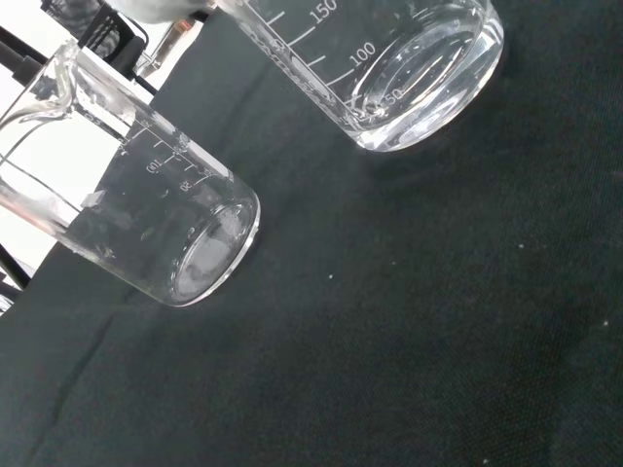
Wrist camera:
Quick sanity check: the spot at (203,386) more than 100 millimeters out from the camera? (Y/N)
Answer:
Y
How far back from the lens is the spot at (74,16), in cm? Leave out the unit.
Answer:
316.8
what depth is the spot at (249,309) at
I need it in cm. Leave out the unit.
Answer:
21.1
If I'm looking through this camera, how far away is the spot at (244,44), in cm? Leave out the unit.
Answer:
45.3
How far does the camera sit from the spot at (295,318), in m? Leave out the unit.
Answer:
0.188
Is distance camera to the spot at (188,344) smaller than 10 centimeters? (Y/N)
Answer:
N
